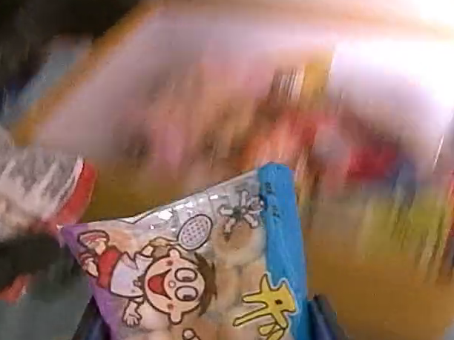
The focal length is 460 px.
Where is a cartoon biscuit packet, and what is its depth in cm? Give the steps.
Location: (199, 281)
Edge pixels: (108, 326), (306, 287)
Apparent span = √((306 − 108)² + (326 − 287)²) = 202 px
Real span ≈ 5.1 cm
Depth = focal length × real span ÷ apparent span = 460 × 5.1 ÷ 202 = 11.6 cm
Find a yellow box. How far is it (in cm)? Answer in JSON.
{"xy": [422, 76], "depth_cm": 36.1}
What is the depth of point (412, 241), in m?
0.27
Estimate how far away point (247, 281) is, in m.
0.11
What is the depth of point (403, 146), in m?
0.36
